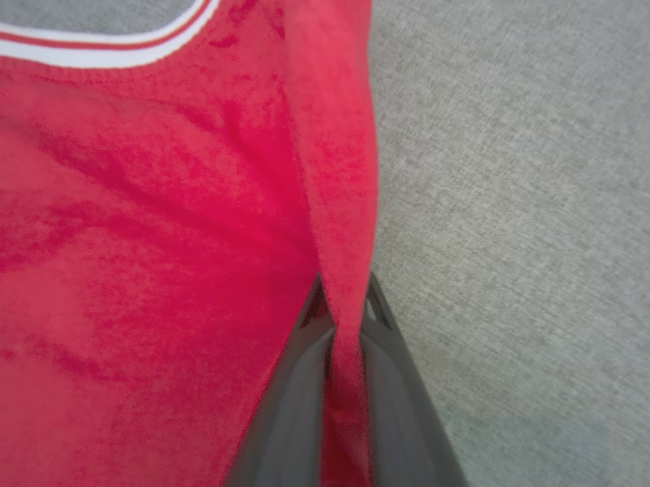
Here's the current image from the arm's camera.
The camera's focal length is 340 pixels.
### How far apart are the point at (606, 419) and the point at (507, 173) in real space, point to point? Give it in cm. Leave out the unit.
8.4

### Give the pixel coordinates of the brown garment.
brown garment not found

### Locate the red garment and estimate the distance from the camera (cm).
(97, 238), 12.0 centimeters

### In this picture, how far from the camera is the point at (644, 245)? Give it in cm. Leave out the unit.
10.5

